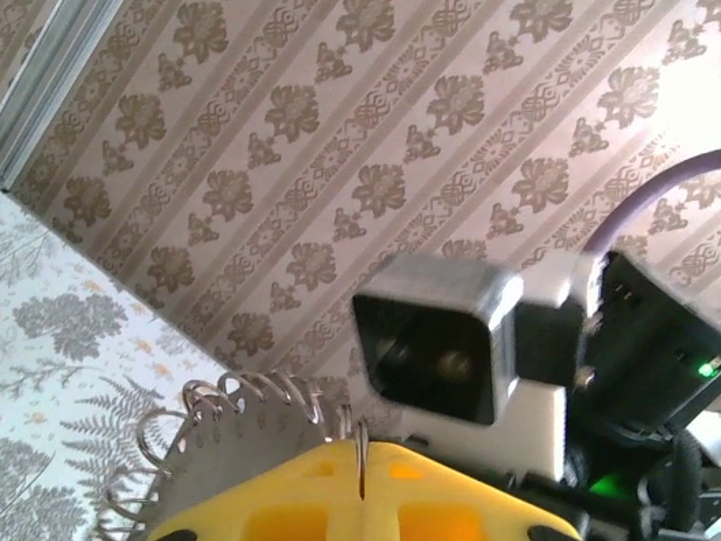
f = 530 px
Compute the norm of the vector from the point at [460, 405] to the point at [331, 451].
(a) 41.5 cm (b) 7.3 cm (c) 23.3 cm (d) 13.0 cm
b
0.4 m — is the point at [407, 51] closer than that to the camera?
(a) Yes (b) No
b
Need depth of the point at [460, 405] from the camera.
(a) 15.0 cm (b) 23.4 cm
a
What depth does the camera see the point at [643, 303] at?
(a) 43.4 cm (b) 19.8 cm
b
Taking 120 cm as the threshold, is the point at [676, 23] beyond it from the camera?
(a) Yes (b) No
b
